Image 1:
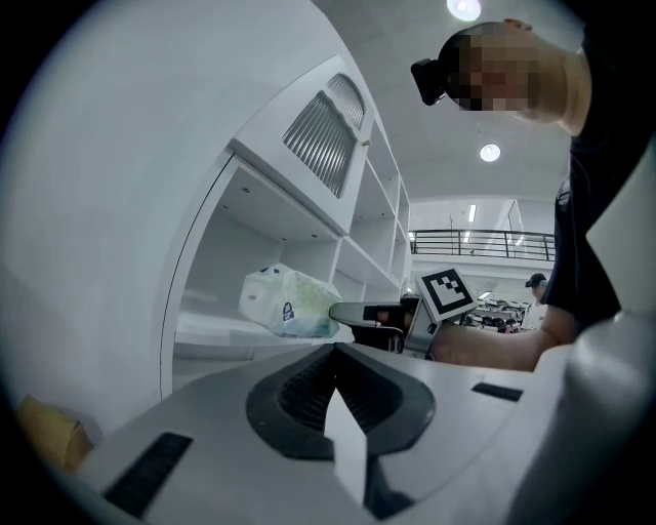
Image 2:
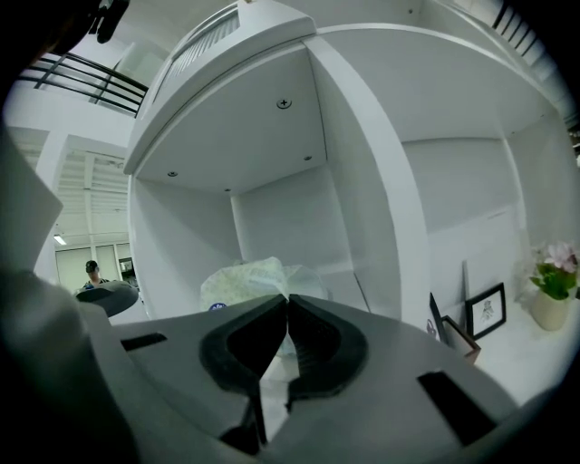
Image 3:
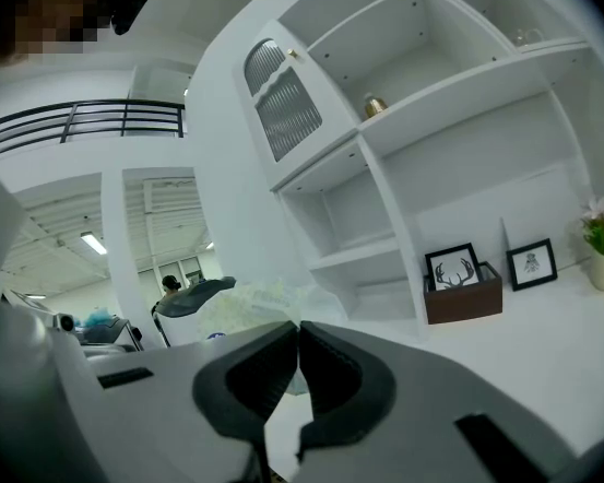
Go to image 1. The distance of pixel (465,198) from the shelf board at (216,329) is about 20.0 ft.
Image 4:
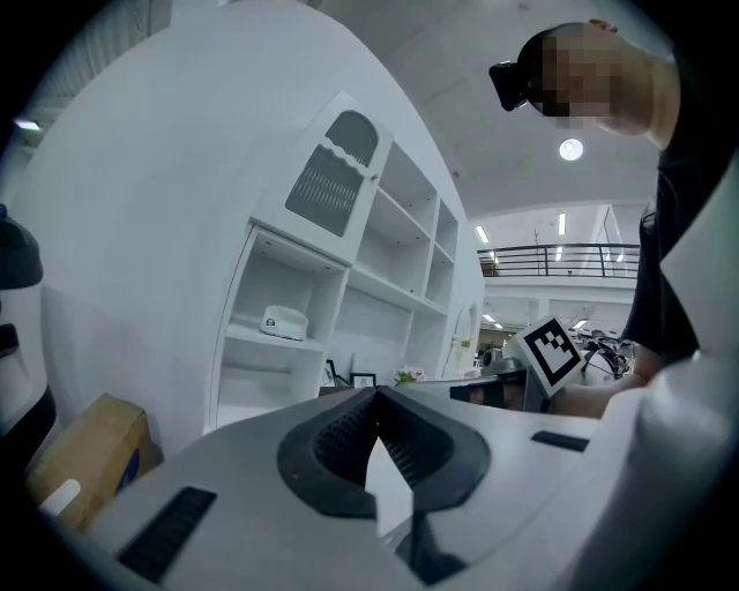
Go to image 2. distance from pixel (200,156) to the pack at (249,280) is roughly 0.6 ft
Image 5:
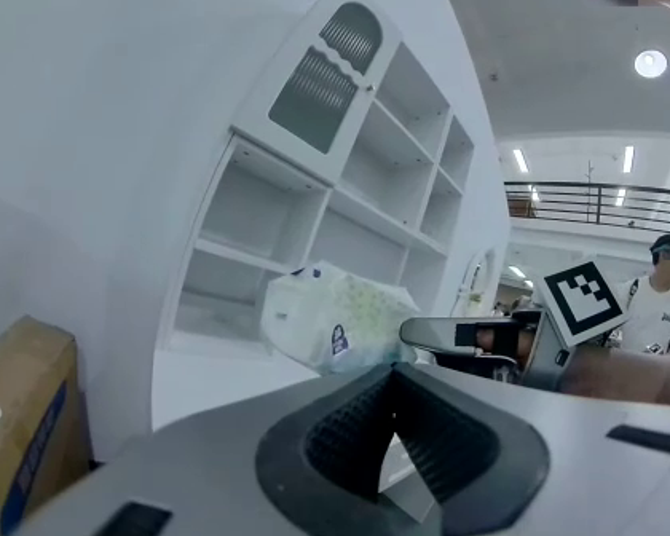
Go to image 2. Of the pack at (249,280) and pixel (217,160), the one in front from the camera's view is the pack at (249,280).
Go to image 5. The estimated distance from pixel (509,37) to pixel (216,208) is 18.0 ft.
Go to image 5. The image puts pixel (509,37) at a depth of 8.0 ft.
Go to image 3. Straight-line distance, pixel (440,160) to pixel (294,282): 2.8 ft.
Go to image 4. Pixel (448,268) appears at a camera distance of 3.3 ft.
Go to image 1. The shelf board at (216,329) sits 0.6 ft from the camera.
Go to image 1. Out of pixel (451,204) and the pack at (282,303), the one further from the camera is pixel (451,204).
